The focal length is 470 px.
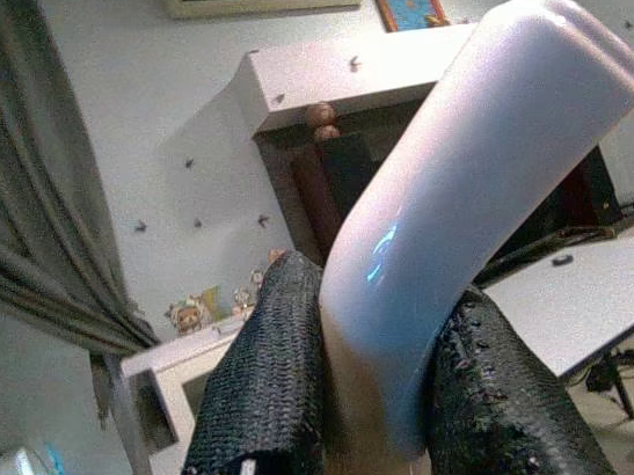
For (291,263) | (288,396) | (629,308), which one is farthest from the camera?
(629,308)

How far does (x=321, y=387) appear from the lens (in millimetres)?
63

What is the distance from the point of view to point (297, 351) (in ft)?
0.212

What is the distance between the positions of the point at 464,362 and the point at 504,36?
45 mm

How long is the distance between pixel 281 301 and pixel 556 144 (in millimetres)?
46

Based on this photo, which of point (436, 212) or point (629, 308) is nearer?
point (436, 212)

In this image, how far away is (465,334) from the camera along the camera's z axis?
68 millimetres

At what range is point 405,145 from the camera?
7.1 centimetres

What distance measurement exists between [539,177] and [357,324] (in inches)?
1.33

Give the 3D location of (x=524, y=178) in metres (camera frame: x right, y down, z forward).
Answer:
(0.029, -0.008, 0.066)

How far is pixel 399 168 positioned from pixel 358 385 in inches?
1.30

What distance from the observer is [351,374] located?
7.1 centimetres

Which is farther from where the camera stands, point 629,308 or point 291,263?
point 629,308

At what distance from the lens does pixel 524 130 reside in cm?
6.4

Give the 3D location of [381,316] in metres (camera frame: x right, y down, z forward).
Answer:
(0.009, 0.011, 0.068)

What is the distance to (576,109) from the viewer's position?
2.51 inches

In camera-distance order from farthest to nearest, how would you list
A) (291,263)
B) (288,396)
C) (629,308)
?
(629,308)
(291,263)
(288,396)

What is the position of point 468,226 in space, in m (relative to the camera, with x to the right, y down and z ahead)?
(0.022, -0.002, 0.066)

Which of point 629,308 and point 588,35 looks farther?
point 629,308

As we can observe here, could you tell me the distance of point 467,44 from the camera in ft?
0.232

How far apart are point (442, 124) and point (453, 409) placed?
4.0 cm

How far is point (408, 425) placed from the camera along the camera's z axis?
0.241 feet
